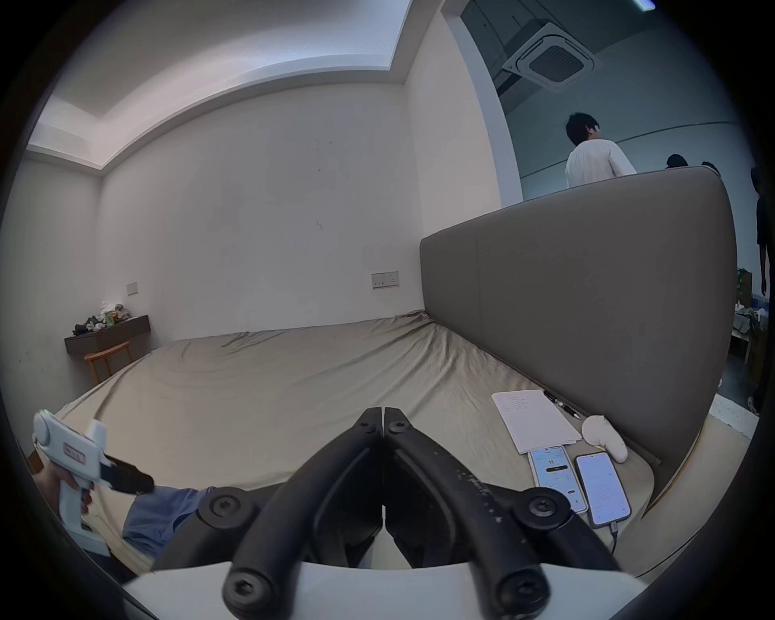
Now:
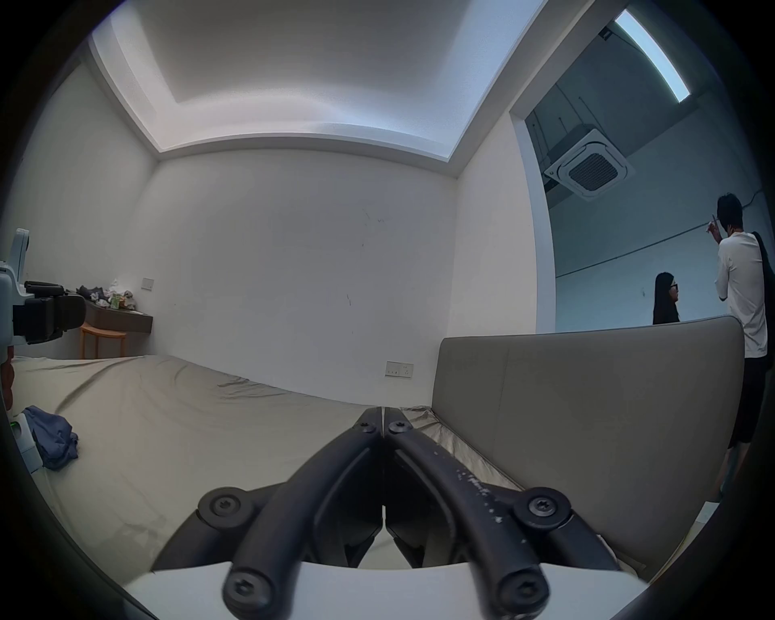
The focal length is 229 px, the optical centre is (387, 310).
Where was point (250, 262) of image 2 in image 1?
[217, 223]
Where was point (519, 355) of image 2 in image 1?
[487, 234]
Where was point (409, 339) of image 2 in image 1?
[388, 248]
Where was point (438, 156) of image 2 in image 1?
[378, 67]
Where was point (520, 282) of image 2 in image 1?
[479, 166]
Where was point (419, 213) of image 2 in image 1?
[371, 125]
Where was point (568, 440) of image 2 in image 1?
[550, 311]
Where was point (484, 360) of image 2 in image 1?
[458, 248]
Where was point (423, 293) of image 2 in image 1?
[391, 201]
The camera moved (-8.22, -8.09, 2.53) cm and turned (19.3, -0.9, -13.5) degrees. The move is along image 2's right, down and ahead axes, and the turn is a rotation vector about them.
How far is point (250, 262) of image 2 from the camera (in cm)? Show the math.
Match in image 1: (217, 223)
Lens distortion: too large to triangulate
Depth by eye ≈ 138.1 cm
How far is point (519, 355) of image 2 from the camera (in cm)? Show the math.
Match in image 1: (487, 234)
Lens distortion: too large to triangulate
Depth by eye ≈ 68.3 cm
